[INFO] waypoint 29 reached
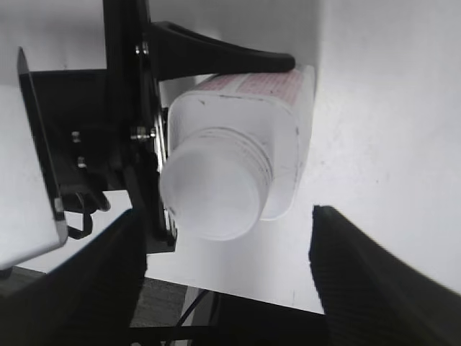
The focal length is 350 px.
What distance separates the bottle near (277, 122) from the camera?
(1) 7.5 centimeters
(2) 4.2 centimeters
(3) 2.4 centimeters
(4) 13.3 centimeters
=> (4) 13.3 centimeters
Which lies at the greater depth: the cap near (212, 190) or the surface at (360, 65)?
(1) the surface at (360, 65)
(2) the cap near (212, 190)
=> (1) the surface at (360, 65)
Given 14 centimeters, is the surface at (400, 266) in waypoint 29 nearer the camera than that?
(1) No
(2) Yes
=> (2) Yes
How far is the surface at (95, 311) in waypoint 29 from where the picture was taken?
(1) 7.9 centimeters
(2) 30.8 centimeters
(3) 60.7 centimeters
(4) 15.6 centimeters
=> (1) 7.9 centimeters
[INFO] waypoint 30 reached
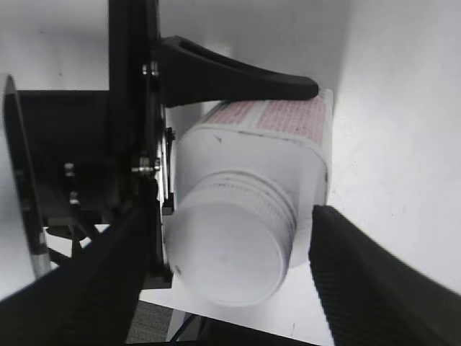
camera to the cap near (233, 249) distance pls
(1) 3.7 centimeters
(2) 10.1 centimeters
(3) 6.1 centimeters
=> (2) 10.1 centimeters
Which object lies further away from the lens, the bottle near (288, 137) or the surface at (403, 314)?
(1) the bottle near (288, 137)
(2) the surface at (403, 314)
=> (1) the bottle near (288, 137)
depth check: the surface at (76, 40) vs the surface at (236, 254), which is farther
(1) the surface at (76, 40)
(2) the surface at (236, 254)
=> (1) the surface at (76, 40)
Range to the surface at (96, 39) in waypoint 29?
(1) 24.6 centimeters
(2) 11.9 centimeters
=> (1) 24.6 centimeters
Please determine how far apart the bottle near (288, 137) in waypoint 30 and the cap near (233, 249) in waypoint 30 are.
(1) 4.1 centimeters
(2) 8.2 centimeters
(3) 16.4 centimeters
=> (1) 4.1 centimeters
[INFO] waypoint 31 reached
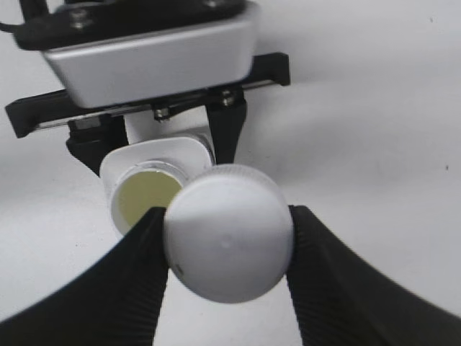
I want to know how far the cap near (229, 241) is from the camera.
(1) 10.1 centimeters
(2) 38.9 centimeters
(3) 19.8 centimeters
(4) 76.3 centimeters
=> (1) 10.1 centimeters
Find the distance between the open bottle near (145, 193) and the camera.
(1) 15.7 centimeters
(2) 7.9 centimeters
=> (1) 15.7 centimeters
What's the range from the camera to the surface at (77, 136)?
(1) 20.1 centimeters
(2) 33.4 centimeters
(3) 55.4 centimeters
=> (1) 20.1 centimeters
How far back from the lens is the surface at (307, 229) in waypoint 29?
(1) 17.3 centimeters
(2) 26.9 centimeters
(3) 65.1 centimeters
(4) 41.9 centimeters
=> (2) 26.9 centimeters
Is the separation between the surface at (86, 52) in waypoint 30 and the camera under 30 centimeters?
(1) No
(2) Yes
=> (2) Yes
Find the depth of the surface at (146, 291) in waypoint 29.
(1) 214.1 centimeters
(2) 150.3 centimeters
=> (2) 150.3 centimeters
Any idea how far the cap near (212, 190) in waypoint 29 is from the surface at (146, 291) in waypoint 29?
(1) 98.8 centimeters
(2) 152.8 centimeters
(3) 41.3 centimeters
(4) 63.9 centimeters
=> (2) 152.8 centimeters
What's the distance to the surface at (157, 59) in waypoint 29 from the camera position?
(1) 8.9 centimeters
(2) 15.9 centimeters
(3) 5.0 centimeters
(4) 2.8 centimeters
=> (2) 15.9 centimeters
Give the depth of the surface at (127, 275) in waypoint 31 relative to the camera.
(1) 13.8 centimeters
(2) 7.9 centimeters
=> (2) 7.9 centimeters
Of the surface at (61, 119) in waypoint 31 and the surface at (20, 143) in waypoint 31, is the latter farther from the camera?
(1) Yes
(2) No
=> (1) Yes
